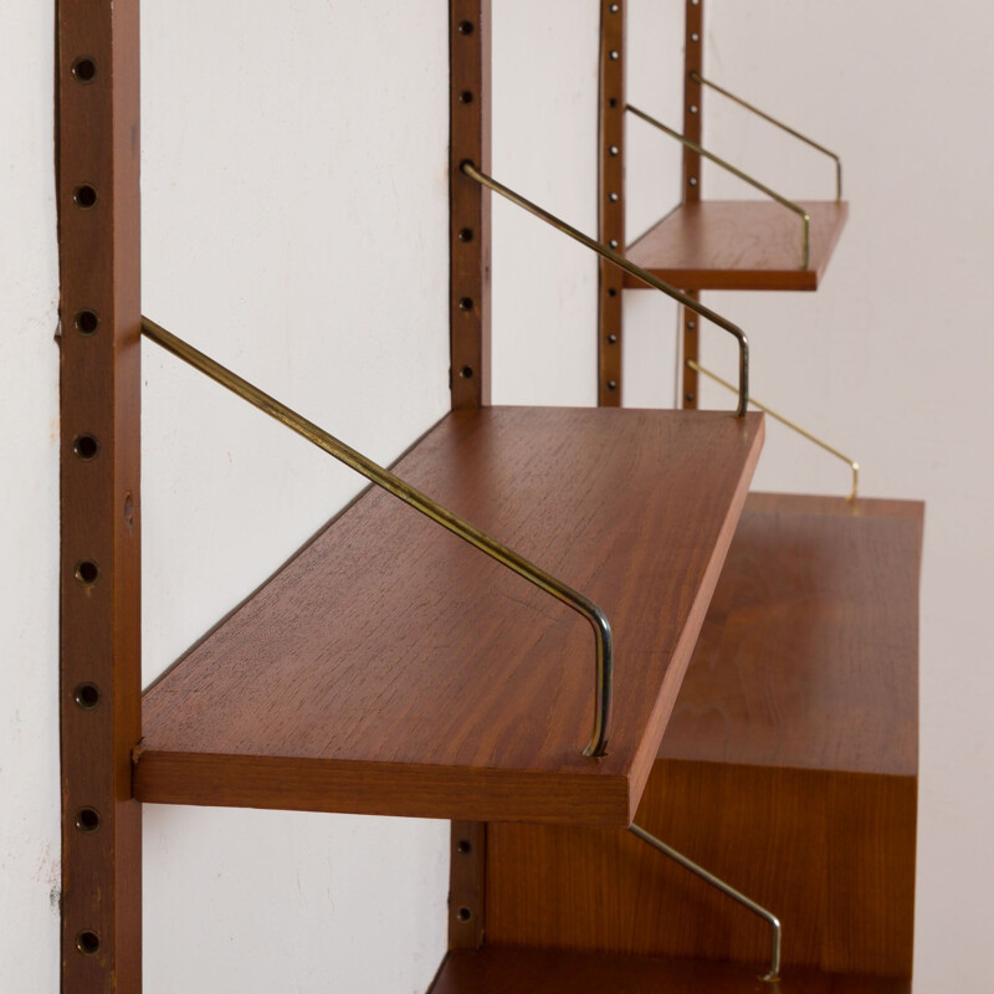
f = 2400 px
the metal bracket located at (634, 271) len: 0.22 m
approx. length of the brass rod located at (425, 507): 0.26 m
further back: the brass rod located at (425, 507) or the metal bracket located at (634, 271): The metal bracket
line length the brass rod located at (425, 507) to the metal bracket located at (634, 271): 0.50 m
